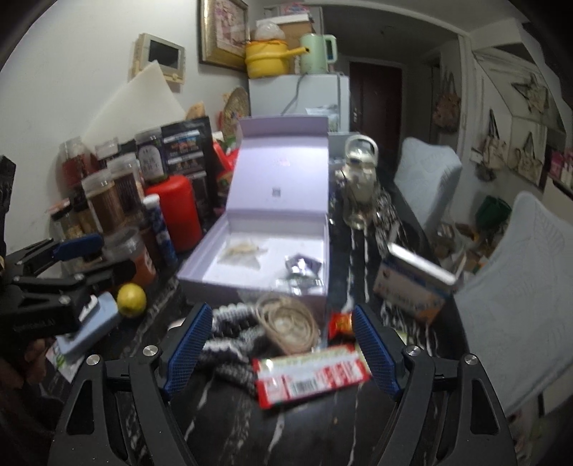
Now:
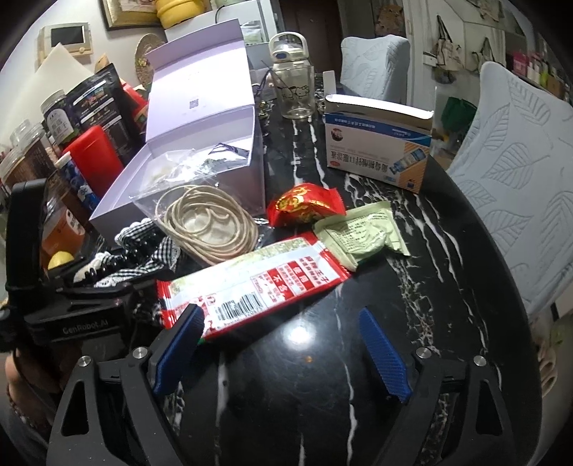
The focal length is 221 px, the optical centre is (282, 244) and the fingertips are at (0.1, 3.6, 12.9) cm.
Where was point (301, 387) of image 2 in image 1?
[327, 435]
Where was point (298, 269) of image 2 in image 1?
[341, 369]
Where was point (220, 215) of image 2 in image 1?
[299, 322]
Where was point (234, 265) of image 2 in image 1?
[305, 360]
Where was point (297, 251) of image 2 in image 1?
[342, 357]
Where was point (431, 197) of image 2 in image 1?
[437, 329]
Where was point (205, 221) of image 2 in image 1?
[289, 325]
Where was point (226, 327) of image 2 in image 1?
[297, 397]
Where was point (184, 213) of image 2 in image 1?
[276, 316]
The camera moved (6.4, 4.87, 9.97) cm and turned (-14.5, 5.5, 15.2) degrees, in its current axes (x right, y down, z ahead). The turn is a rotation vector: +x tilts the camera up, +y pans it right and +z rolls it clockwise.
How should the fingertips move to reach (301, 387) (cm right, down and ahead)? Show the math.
Same point in image 1: (327, 435)
Lens distortion: too large to triangulate
Estimated depth ≈ 11.9 cm
Right of the camera ≈ 1.2 cm
Down from the camera ≈ 9.1 cm
From the fingertips = (right, down, depth) − fingertips = (1.2, 9.1, 11.9) − (0.1, 3.6, 12.9) = (1.1, 5.5, -1.0) cm
Between the fingers? no
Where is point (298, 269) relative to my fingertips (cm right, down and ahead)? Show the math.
Same point in image 1: (341, 369)
Lens distortion: too large to triangulate
Estimated depth ≈ 16.2 cm
Right of the camera = (x − centre x) × depth / focal length = (298 − 282) × 16.2 / 221 = 1.2 cm
Down from the camera = (y − centre y) × depth / focal length = (269 − 244) × 16.2 / 221 = 1.8 cm
From the fingertips = (right, down, depth) − fingertips = (1.2, 1.8, 16.2) − (0.1, 3.6, 12.9) = (1.1, -1.8, 3.3) cm
Between the fingers? no
